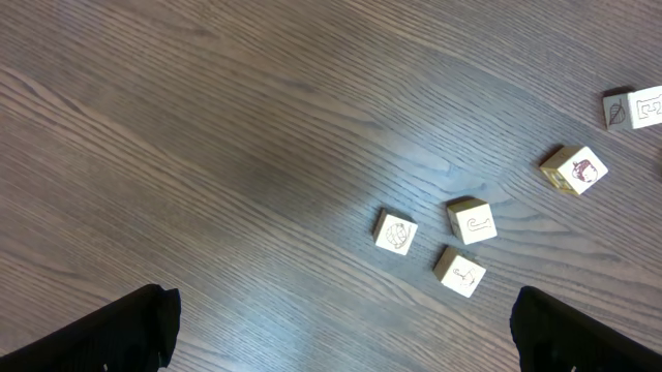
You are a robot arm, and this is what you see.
Q1. Which of the two, the red drawing at column 584, row 172 or the small wooden cube at column 458, row 272, is closer to the fingers of the gripper?
A1. the small wooden cube

